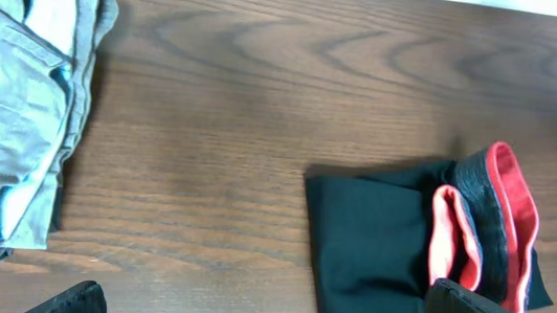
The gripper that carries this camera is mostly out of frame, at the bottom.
The axial distance from the jaws to the black cloth at (370, 209) is 214 millimeters.
Aligning the TCP with the black cloth at (370, 209) requires a shift to the right.
